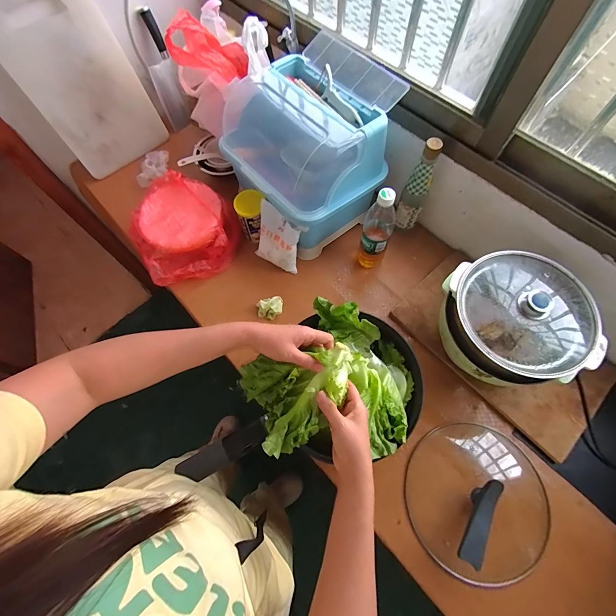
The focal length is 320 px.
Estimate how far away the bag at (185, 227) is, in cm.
81.1
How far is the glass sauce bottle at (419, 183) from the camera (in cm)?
73.2
